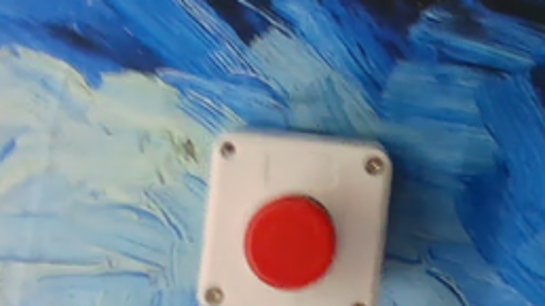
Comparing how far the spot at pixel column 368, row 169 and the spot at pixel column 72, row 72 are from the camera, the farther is the spot at pixel column 72, row 72.
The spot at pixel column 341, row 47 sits four hundred thirty-two millimetres from the camera.
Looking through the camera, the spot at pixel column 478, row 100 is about four hundred twenty-nine millimetres away.
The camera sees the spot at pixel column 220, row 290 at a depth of three hundred eighty-two millimetres.
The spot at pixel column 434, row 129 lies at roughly four hundred thirty-two millimetres from the camera.
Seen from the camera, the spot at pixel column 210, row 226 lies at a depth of three hundred seventy-seven millimetres.
